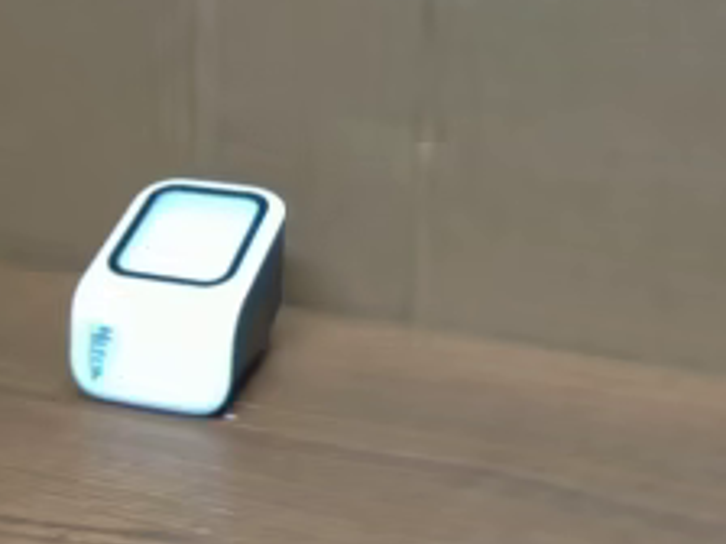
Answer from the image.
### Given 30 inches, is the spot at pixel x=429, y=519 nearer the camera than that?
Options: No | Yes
Yes

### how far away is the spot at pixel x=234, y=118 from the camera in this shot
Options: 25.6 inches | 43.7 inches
25.6 inches

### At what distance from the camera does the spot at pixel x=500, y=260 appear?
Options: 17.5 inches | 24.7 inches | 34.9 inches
24.7 inches

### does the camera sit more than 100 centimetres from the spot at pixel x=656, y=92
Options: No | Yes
No

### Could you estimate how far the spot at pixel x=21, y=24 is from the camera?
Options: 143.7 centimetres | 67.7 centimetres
67.7 centimetres

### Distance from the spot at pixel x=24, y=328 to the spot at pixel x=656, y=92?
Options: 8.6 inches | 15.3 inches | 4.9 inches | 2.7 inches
15.3 inches

